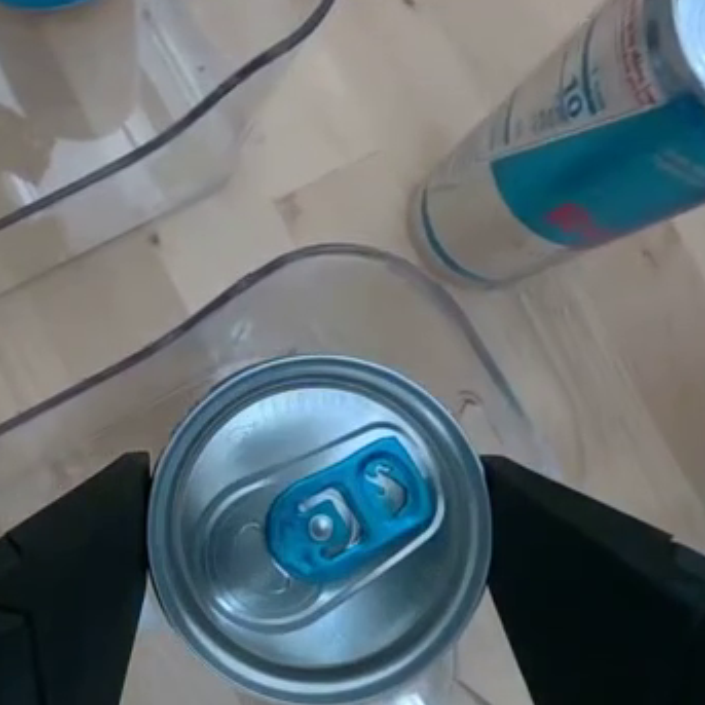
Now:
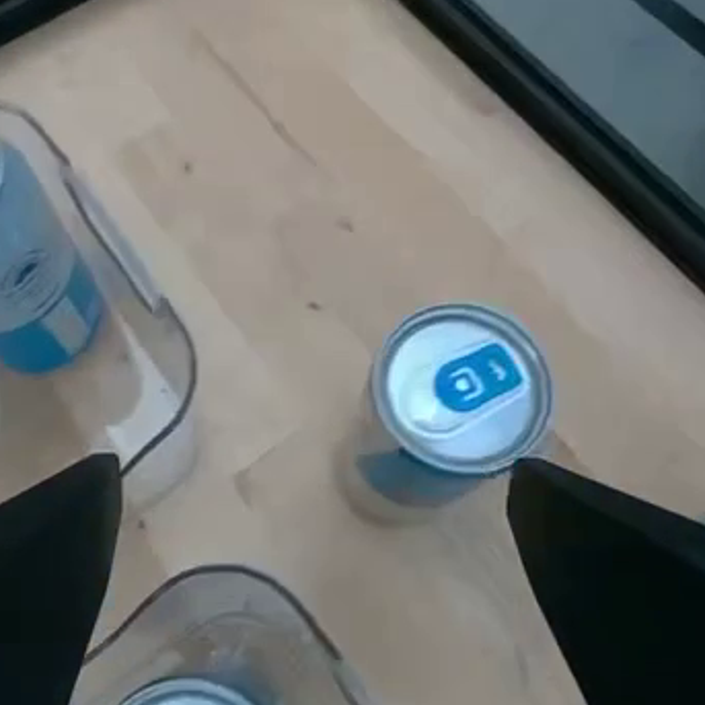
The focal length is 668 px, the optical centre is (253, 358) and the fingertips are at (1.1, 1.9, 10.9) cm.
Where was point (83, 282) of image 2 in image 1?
out of view
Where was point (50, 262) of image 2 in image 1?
out of view
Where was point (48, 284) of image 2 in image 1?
out of view
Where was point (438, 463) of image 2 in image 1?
out of view
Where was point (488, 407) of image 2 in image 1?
out of view
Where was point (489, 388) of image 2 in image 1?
out of view
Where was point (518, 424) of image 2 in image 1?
out of view
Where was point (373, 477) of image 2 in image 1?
[512, 191]
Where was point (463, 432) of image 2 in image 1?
out of view
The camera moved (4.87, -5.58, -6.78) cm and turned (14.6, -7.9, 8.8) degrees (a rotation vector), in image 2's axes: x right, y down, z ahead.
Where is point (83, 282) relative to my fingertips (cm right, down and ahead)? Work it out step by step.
Match in image 1: out of view, so can't triangulate
Estimated depth ~ 29.8 cm
Right of the camera = (x - centre x) * depth / focal length = (83 - 253) * 29.8 / 668 = -7.6 cm
Down from the camera = (y - centre y) * depth / focal length = (282 - 358) * 29.8 / 668 = -3.4 cm
From the fingertips = (right, down, depth) - fingertips = (-7.6, -3.4, 29.8) - (1.1, 1.9, 10.9) = (-8.7, -5.3, 18.9) cm
Would closing now pinch that exact spot? no
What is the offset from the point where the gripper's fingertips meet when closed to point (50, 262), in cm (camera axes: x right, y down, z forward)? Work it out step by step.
Match in image 1: out of view, so can't triangulate
Estimated depth ~ 26.4 cm
Right of the camera = (x - centre x) * depth / focal length = (50 - 253) * 26.4 / 668 = -8.0 cm
Down from the camera = (y - centre y) * depth / focal length = (262 - 358) * 26.4 / 668 = -3.8 cm
From the fingertips = (right, down, depth) - fingertips = (-8.0, -3.8, 26.4) - (1.1, 1.9, 10.9) = (-9.1, -5.7, 15.5) cm
Would closing now pinch that exact spot? no
